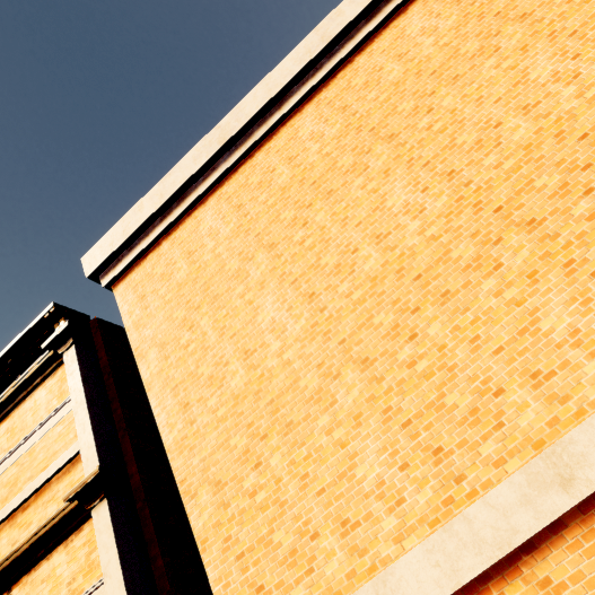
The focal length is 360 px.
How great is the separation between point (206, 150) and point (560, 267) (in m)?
5.80

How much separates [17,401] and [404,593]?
23.1 feet

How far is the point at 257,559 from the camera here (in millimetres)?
3776

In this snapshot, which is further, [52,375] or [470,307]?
[52,375]

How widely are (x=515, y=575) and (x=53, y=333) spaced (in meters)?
7.17

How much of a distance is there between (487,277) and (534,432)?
5.15 feet

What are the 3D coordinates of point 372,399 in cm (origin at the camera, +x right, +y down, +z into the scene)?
(80, 110, 390)

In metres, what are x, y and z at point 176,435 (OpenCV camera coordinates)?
(-1.64, 1.86, 4.85)

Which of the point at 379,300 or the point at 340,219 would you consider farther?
the point at 340,219

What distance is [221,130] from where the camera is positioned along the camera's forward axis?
264 inches

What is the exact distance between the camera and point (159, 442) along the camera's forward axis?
19.8ft

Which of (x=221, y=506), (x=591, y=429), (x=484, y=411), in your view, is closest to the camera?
(x=591, y=429)

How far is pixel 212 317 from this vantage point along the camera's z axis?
5379 mm

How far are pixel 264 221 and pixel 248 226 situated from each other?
29cm

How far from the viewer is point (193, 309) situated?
562 centimetres

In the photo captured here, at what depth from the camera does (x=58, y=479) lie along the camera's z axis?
5.46 metres

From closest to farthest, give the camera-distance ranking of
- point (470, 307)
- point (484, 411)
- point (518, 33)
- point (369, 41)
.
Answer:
1. point (484, 411)
2. point (470, 307)
3. point (518, 33)
4. point (369, 41)

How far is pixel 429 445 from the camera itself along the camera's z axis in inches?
137

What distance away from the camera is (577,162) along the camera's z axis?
12.8ft

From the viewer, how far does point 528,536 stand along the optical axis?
2.84 meters

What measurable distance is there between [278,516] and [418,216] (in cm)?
383

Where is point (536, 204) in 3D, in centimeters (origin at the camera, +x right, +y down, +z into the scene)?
(258, -100, 392)

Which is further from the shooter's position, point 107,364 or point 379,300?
point 107,364
